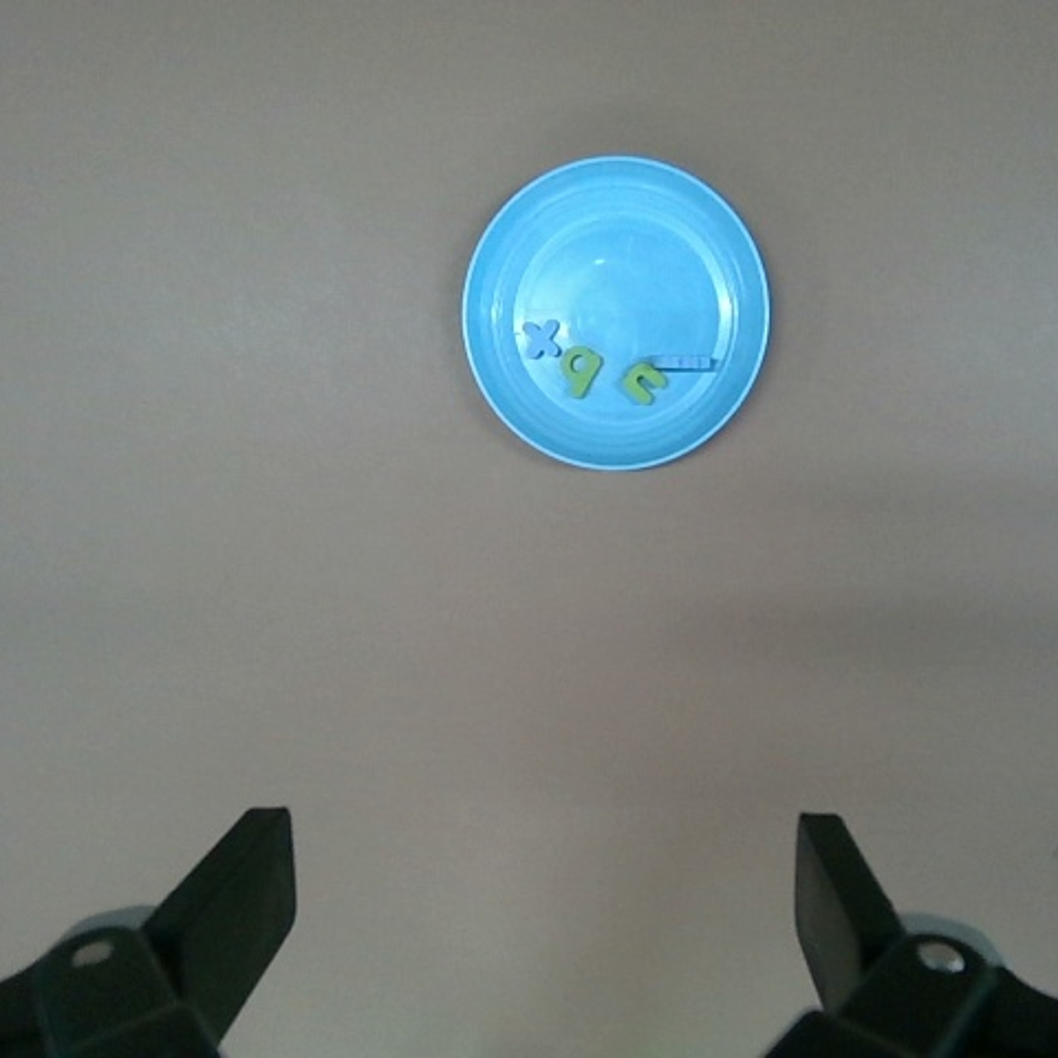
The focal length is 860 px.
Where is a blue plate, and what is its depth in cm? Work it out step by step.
Position in the image: (613, 243)
Edge pixels: (616, 157), (616, 470)
Span in pixels = 470 - 157 = 313 px
Actual span ≈ 19.9 cm
Distance from the camera = focal length × actual span / span in pixels = 860 × 19.9 / 313 = 54.7 cm
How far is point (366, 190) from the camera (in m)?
0.569
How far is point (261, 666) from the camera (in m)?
0.626
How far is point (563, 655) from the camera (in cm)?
61.8
